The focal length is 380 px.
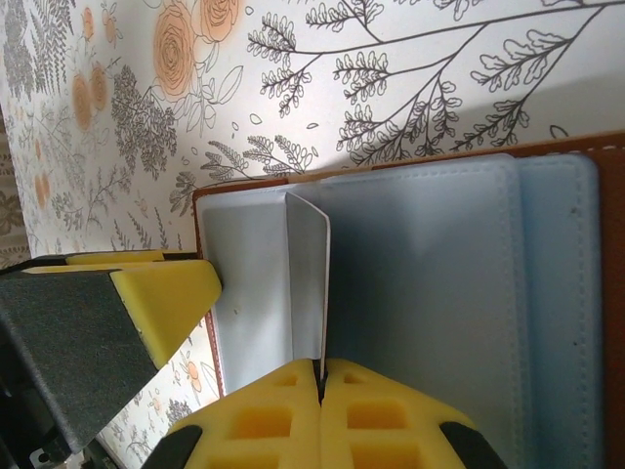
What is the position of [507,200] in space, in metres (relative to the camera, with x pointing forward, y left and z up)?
(0.072, -0.036, 0.006)

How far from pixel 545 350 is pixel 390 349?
0.037m

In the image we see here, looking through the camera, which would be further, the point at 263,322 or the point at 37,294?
the point at 263,322

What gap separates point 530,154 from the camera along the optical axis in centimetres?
7.5

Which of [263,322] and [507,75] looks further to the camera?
[263,322]

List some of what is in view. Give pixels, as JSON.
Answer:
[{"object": "pale credit card", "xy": [311, 283]}]

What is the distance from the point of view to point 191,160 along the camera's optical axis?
0.177 metres

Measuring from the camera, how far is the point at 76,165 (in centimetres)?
31.0

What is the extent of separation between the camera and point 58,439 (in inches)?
4.87

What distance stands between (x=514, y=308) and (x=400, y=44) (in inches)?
2.67

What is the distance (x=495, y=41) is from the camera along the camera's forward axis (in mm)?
80

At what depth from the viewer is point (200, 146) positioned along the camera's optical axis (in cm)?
16.9

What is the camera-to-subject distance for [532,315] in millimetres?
73

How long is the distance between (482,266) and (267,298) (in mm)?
82

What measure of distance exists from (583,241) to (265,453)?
6.4cm

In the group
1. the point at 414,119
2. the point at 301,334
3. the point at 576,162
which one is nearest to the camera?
the point at 576,162

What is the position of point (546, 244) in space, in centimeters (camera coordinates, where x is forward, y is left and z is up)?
(7.0, -4.3, -0.2)

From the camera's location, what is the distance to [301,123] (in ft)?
0.406
